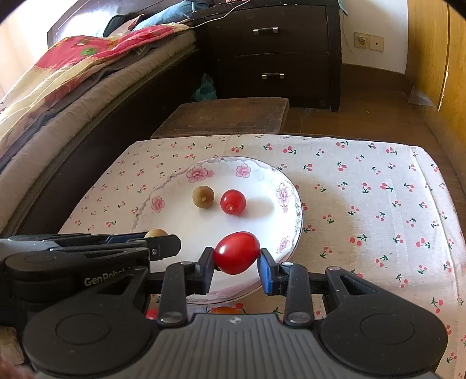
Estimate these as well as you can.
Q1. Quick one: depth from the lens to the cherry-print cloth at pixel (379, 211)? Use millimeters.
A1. 210 millimeters

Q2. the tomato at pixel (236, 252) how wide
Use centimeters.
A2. 3.1 centimeters

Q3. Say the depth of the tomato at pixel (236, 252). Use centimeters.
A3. 13.3 centimeters

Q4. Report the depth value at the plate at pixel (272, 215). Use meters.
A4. 0.232 meters

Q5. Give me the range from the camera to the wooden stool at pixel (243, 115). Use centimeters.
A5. 41.1 centimeters

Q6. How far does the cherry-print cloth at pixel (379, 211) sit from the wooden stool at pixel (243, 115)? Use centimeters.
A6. 31.1 centimeters

